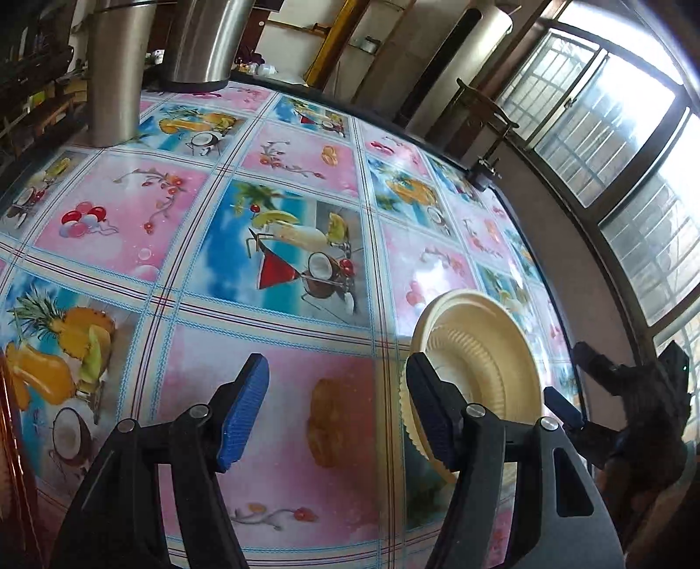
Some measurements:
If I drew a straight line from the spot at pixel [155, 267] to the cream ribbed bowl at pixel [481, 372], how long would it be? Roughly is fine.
25 centimeters
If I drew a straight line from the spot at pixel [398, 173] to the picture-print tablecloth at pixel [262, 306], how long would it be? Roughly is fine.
30 centimeters
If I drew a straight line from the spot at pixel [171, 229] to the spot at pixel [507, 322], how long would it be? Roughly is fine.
26 centimeters
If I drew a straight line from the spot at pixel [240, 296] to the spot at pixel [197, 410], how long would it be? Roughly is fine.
10 centimeters
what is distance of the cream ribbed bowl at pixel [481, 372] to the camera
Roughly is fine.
19 centimeters
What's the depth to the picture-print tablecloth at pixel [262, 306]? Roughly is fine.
17 centimeters
